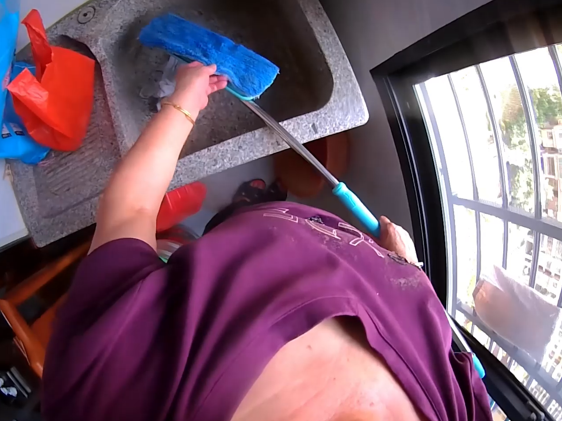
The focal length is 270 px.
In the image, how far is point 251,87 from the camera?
490 mm

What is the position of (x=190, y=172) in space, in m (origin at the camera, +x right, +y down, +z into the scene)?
(-0.178, -0.075, 0.516)

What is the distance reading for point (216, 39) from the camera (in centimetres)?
49.3

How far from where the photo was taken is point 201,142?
693 mm

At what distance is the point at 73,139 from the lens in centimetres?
43.6

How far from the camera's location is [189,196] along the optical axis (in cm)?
103.4

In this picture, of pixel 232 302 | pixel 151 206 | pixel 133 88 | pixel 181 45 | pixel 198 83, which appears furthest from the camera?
pixel 133 88

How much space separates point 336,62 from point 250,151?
0.266 meters

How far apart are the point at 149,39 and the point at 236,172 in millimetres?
827

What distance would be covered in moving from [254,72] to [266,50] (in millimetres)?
207

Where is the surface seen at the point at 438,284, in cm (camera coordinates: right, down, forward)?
(52.9, 23.8, 77.1)

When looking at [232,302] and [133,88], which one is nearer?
[232,302]

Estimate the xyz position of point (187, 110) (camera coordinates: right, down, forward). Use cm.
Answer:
(-14.4, -16.0, 39.4)

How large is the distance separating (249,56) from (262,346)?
0.530 metres

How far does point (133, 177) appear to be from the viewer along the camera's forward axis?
29.6 cm

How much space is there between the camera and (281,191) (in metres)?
1.257

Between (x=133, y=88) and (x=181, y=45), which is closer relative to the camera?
(x=181, y=45)

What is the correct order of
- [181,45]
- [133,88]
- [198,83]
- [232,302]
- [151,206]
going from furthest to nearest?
[133,88]
[181,45]
[198,83]
[151,206]
[232,302]

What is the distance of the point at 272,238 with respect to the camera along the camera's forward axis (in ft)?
0.761

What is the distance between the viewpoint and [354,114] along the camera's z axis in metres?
0.537

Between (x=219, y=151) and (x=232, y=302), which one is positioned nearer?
(x=232, y=302)

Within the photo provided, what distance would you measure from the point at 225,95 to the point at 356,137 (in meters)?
0.479

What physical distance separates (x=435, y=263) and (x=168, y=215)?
0.869 metres
